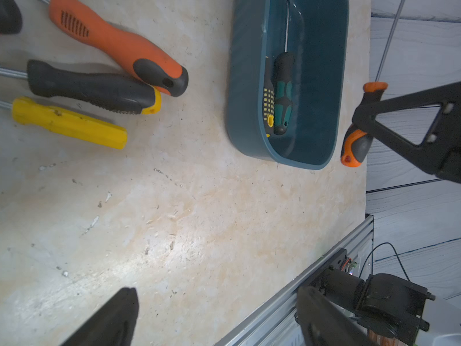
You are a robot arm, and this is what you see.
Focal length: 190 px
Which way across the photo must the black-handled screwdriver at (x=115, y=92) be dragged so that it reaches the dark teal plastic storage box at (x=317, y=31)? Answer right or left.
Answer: Right
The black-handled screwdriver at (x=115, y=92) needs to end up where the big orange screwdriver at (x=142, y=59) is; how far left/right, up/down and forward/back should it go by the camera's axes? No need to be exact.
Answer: 18 millimetres right, 27 millimetres up and 6 millimetres forward
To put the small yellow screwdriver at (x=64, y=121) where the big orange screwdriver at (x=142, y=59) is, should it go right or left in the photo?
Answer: Right
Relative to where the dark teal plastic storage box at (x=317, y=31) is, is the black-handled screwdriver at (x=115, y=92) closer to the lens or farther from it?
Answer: Closer
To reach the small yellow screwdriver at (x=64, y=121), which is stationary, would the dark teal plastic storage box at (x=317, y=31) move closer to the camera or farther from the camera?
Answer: Closer
